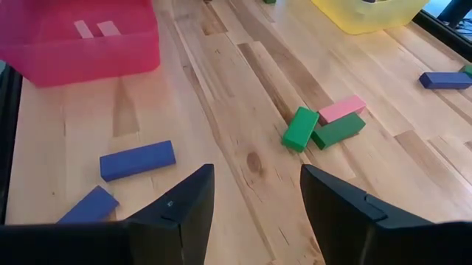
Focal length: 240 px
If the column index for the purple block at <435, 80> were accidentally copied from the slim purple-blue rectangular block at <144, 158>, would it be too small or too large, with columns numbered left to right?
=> Too small
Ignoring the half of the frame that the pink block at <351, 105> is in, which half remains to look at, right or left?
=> Left
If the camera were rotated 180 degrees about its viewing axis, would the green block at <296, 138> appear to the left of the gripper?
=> Yes
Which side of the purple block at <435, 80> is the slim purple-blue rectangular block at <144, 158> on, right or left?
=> Left
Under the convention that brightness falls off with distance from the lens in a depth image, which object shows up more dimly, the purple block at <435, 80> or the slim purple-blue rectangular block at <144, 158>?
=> The purple block
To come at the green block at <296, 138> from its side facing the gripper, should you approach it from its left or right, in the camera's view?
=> Left
